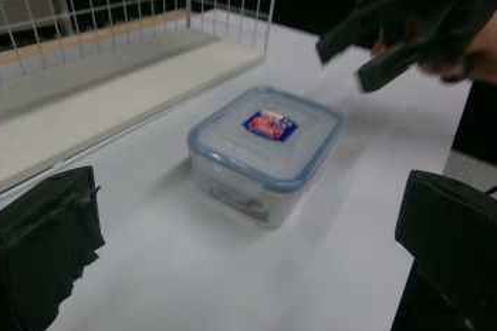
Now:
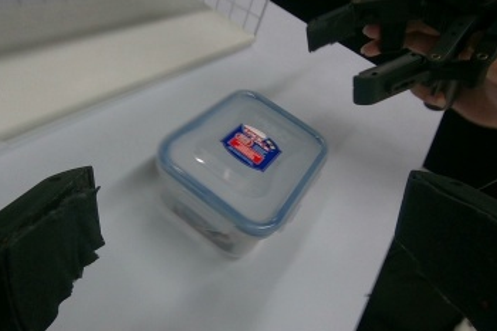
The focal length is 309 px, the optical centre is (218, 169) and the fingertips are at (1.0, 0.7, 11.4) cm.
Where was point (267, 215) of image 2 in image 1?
[293, 173]
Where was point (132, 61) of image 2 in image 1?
[159, 88]
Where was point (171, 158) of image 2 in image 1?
[199, 142]
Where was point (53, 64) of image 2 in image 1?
[94, 100]
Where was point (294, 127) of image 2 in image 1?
[308, 107]
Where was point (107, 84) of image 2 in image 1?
[140, 107]
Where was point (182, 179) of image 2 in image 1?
[210, 155]
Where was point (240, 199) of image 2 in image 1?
[265, 164]
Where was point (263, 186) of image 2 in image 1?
[286, 153]
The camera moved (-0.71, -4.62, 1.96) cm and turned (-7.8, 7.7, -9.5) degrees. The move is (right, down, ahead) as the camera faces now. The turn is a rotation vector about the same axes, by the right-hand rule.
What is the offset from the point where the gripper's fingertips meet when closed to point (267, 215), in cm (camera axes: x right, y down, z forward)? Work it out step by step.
Match in image 1: (293, 173)
Lens distortion: small
With the camera's turn undone = (293, 173) rotated by (7.8, -7.7, 9.5) degrees = (252, 140)
Parallax in y = 140 - 215 = -75 px
Pixels from centre = 140 - 169 = -29 px
Depth = (focal length * move down - pixels from centre * move ahead) / parallax = (309 * (-4.62) - (-29) * 1.96) / (-75) = (-1427.58 - (-56.84)) / (-75) = -1370.74 / (-75) = 18.3 cm
Right of the camera = (x - centre x) * depth / focal length = (267 - 218) * 18.3 / 309 = 2.9 cm
Down from the camera = (y - centre y) * depth / focal length = (215 - 169) * 18.3 / 309 = 2.7 cm
From the fingertips = (right, down, depth) - fingertips = (2.9, 2.7, 18.3) - (1.0, 0.7, 11.4) = (1.9, 2.0, 6.9) cm
Would closing now pinch that exact spot? no
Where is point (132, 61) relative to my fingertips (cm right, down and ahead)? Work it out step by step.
Match in image 1: (159, 88)
Lens distortion: small
With the camera's turn undone = (159, 88) rotated by (7.8, -7.7, 9.5) degrees = (130, 24)
Parallax in y = 24 - 61 = -37 px
Pixels from centre = 24 - 169 = -145 px
Depth = (focal length * move down - pixels from centre * move ahead) / parallax = (309 * (-4.62) - (-145) * 1.96) / (-37) = (-1427.58 - (-284.2)) / (-37) = -1143.38 / (-37) = 30.9 cm
Right of the camera = (x - centre x) * depth / focal length = (132 - 218) * 30.9 / 309 = -8.6 cm
Down from the camera = (y - centre y) * depth / focal length = (61 - 169) * 30.9 / 309 = -10.8 cm
From the fingertips = (right, down, depth) - fingertips = (-8.6, -10.8, 30.9) - (1.0, 0.7, 11.4) = (-9.6, -11.5, 19.5) cm
Would closing now pinch that exact spot? no
